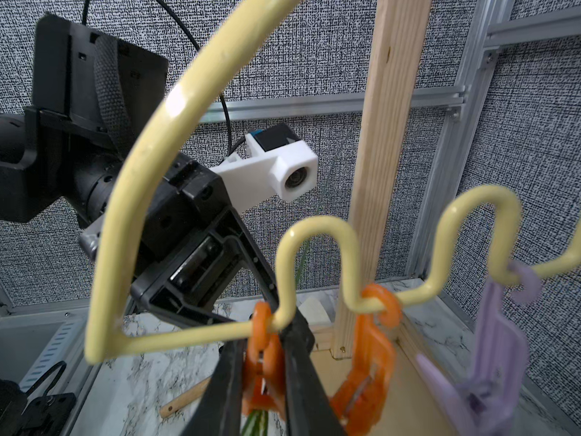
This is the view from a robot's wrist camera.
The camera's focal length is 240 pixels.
Q: how far away is pixel (322,415) from the camera in this shot
(in cm) Answer in JSON.
A: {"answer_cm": 6.4}
Q: What's the depth of the orange clip at pixel (261,354) in this frame? (in cm) Answer in JSON.
A: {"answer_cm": 9.4}
Q: Tell me the distance between the camera and pixel (5,303). (in cm) Answer in JSON.
A: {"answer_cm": 51.1}
Q: Which is at a greater distance from the camera, pixel (505,90) or pixel (425,250)? Answer in JSON.
A: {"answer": "pixel (425,250)"}
Q: From where this photo was taken, how far away is pixel (319,21)? (in cm) Answer in JSON.
A: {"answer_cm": 42.0}
Q: Estimate the distance from the camera to pixel (313,302). (in cm) Answer in JSON.
A: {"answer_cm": 50.0}
Q: Tell me the distance between the camera and pixel (419,264). (in cm) Answer in JSON.
A: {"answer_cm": 64.1}
